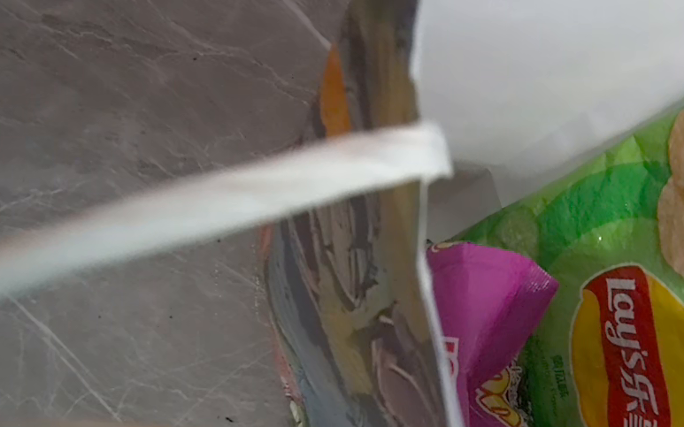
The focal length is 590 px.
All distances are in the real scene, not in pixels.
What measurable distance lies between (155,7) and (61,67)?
0.058 meters

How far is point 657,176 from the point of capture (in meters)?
0.195

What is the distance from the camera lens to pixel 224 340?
344 millimetres

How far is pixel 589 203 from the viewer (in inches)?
8.55

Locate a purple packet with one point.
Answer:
[499,305]

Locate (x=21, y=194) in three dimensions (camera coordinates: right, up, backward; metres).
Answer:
(-0.153, 0.004, -0.366)

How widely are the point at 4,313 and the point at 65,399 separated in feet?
0.159

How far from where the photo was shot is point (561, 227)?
0.751 feet

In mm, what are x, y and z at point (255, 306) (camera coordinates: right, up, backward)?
(-44, -49, -350)

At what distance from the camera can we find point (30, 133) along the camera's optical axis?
1.230 feet

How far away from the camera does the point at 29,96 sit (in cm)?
38.1

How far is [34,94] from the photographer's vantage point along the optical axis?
0.382 m

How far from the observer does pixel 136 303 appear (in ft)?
1.147

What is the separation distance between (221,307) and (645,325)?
22.9cm
